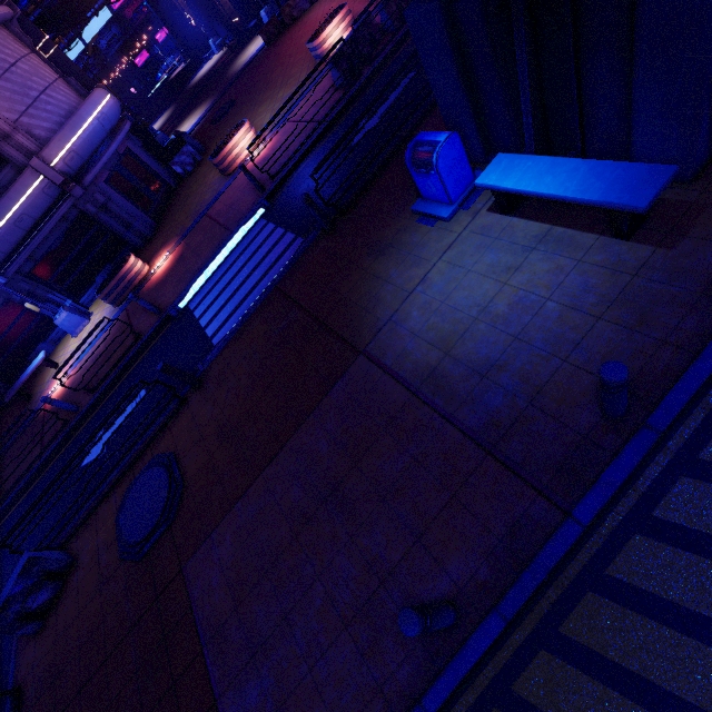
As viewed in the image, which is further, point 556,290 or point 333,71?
point 333,71

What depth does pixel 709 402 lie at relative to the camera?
12.2 ft

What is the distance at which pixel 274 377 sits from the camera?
7.40 m

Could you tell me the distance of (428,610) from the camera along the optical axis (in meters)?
3.36

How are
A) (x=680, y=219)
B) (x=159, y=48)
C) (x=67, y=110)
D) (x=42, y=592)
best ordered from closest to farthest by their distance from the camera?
1. (x=680, y=219)
2. (x=42, y=592)
3. (x=67, y=110)
4. (x=159, y=48)

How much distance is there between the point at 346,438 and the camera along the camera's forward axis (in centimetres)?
572

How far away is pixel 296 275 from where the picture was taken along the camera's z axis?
28.7 ft

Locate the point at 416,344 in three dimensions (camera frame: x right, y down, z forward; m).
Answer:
(0.99, -0.19, 5.84)

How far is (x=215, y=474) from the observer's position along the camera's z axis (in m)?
7.00

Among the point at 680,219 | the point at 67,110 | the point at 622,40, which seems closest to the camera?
the point at 622,40

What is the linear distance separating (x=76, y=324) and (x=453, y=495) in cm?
1836

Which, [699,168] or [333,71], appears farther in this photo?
[333,71]

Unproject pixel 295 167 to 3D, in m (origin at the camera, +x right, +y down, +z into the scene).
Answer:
(-2.07, -6.45, 12.17)

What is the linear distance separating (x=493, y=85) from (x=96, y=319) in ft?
57.0

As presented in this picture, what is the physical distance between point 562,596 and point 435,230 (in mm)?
5850

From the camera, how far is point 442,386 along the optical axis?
5.24 m

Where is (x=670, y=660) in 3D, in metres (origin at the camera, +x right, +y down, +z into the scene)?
(2.72, 2.63, 3.08)

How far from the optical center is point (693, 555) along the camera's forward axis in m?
3.29

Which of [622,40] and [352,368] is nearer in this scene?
[622,40]

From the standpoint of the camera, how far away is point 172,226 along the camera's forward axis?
1619 cm

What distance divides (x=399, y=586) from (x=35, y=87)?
20742mm

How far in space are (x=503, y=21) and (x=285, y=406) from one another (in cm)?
664

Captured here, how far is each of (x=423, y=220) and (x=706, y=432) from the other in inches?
214
